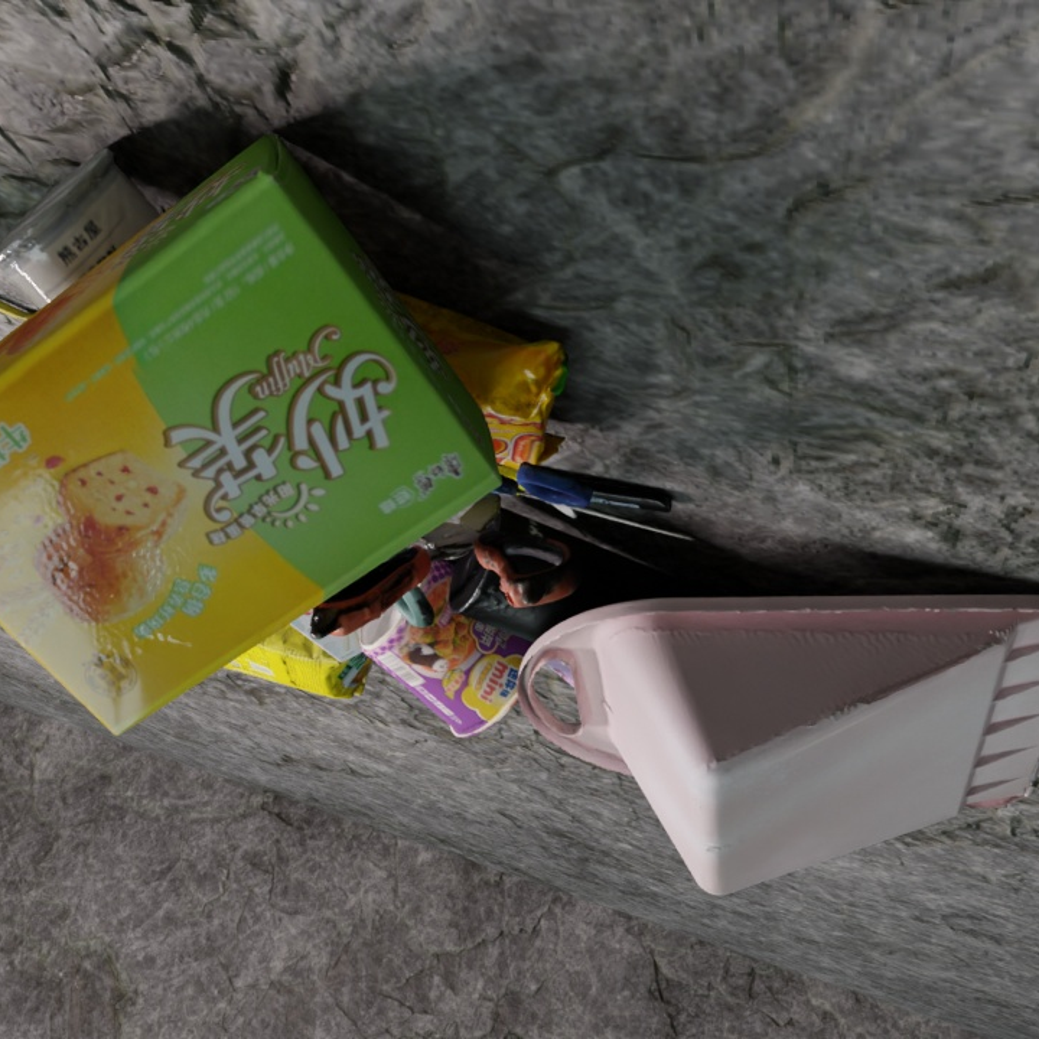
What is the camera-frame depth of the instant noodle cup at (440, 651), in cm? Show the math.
Edge pixels: (393, 606), (505, 715)
Actual size across the view ~ 11.0 cm
Size in pixels = sqrt((505 - 393)**2 + (715 - 606)**2) = 156 px
Focal length ~ 1320 px
Distance = focal length * actual size / size in pixels = 1320 * 11.0 / 156 = 93.1 cm
